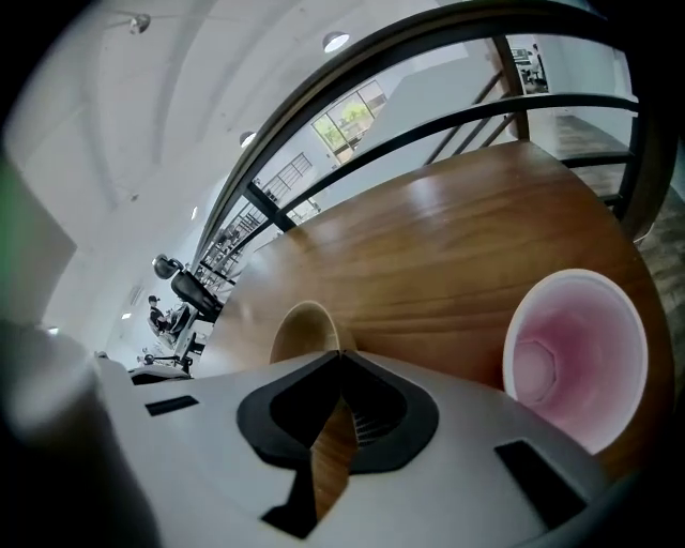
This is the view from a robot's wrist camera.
### please estimate depth for the bowl seen at <304, 330>
Give it in cm. Number only.
17.0

### please estimate depth for the surface at <459, 198>
Give it in cm. Number only.
18.9

### please estimate depth for the surface at <436, 338>
Give it in cm. Number only.
12.7

### please estimate depth for the surface at <339, 254>
Give it in cm. Number only.
28.7

### please estimate depth for the surface at <320, 329>
Give it in cm. Number only.
16.1

### please estimate depth for the surface at <200, 183>
Give it in cm. Number only.
364.4

